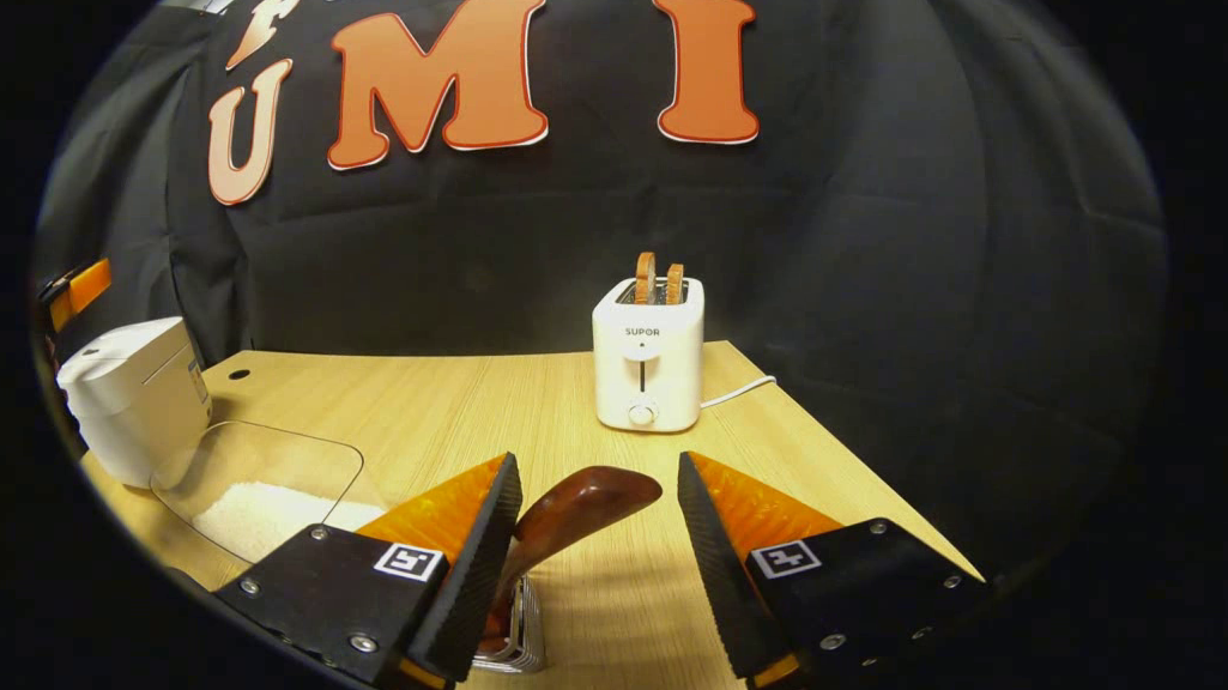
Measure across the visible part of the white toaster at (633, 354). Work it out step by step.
True size ≈ 12.0 cm
Opposite edges: (593, 354), (700, 354)
Apparent size = 700 - 593 = 107 px
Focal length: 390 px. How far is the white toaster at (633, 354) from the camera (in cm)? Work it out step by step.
Depth = focal length × true size / apparent size = 390 × 12.0 / 107 = 43.7 cm
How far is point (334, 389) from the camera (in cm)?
55.5
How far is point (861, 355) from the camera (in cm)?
51.9
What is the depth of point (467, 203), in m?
0.556
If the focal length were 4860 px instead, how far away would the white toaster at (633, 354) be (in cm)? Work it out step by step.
Depth = focal length × true size / apparent size = 4860 × 12.0 / 107 = 545.0 cm
